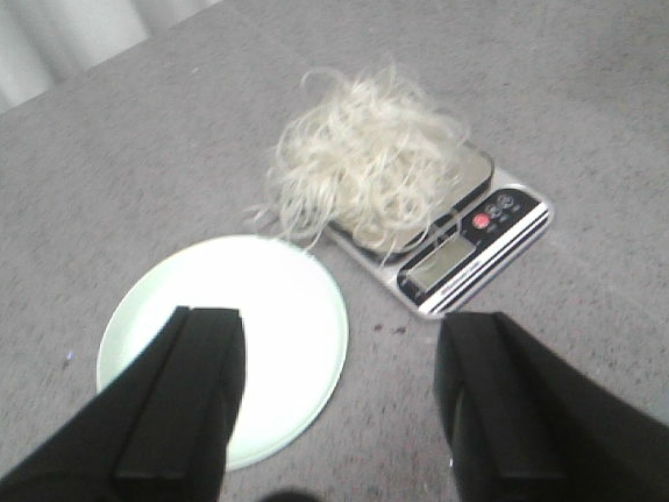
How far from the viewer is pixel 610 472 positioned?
0.070 meters

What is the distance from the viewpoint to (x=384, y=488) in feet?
1.227

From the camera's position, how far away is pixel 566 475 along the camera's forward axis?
78mm

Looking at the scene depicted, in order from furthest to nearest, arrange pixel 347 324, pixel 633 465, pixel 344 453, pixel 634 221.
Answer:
pixel 634 221 > pixel 347 324 > pixel 344 453 > pixel 633 465

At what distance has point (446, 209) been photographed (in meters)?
0.448

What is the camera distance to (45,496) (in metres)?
0.068

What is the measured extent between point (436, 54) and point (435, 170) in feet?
0.809

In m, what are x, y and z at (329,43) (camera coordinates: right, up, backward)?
(-0.005, 0.238, -0.644)

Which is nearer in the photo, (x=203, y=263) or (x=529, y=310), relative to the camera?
(x=529, y=310)

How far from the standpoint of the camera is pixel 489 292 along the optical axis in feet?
1.451

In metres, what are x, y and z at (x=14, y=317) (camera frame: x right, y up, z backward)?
(-0.263, -0.054, -0.483)

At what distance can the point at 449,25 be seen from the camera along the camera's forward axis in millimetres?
637

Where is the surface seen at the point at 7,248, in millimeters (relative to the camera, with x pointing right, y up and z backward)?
(-295, 3, -526)

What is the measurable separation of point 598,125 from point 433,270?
234 millimetres

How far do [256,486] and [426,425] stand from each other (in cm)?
11.8

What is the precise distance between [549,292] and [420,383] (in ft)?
0.403

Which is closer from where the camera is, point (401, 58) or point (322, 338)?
point (322, 338)

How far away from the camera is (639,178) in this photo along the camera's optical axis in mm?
485

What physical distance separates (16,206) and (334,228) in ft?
1.046

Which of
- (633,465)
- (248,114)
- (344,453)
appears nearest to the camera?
(633,465)

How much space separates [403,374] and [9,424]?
28.7 cm

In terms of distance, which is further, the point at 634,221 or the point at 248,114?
the point at 248,114

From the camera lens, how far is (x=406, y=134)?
40.5 cm
